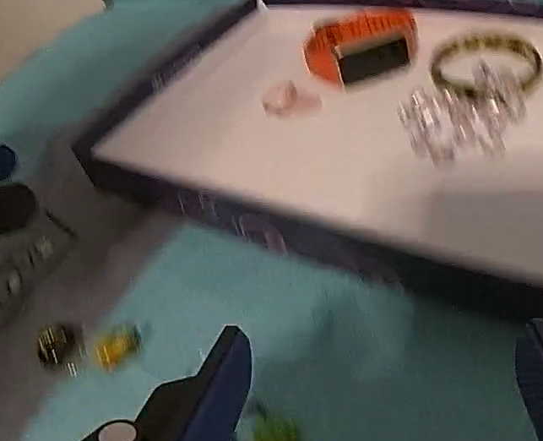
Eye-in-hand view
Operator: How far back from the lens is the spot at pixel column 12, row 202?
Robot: 17.8cm.
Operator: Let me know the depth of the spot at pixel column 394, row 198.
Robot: 21.5cm.
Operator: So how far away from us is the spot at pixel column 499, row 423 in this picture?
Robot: 13.8cm.
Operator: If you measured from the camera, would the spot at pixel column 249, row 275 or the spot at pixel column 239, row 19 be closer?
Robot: The spot at pixel column 249, row 275.
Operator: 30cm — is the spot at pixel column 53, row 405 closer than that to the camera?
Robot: Yep.
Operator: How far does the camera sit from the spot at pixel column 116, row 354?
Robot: 20.4cm.
